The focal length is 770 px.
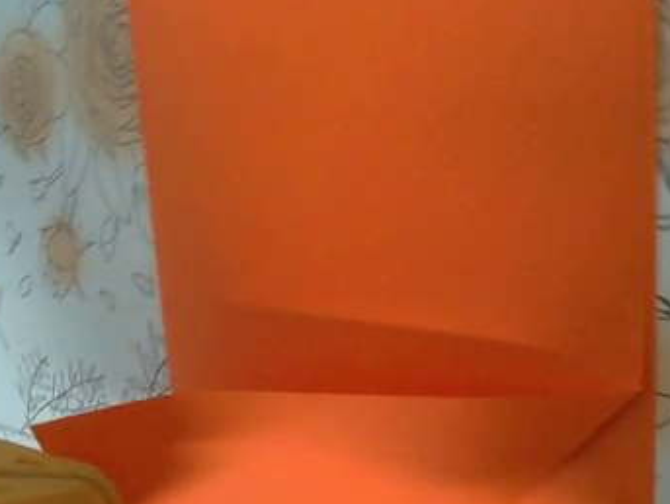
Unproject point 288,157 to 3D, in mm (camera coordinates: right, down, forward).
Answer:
(-7, -15, 128)

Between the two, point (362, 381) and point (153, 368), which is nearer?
point (362, 381)

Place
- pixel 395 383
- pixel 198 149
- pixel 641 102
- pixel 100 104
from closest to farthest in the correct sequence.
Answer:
1. pixel 641 102
2. pixel 395 383
3. pixel 198 149
4. pixel 100 104

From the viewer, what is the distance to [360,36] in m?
0.11

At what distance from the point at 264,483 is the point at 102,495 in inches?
1.51

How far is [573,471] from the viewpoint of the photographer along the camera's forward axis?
0.321 ft

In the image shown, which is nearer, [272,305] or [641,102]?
[641,102]

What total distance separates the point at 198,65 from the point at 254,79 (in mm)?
15

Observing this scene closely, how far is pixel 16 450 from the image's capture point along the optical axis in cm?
12.7

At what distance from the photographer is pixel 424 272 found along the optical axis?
111 millimetres

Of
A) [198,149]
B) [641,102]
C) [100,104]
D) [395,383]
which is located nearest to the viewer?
[641,102]

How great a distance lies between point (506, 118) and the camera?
0.327 feet

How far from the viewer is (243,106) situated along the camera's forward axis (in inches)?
5.27

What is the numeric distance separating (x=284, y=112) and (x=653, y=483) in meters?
0.08

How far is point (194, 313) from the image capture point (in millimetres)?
152

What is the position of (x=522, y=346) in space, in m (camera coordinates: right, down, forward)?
(0.025, 0.013, 0.102)

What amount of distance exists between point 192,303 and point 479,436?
0.07m

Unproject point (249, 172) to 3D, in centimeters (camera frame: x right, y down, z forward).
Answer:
(-1.5, -1.3, 13.5)

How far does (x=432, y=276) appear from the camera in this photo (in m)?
0.11

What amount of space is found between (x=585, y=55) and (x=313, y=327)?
0.202ft

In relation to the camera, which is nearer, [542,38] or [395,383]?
[542,38]

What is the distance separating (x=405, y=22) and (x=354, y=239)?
0.03m

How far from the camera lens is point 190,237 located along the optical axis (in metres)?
0.15
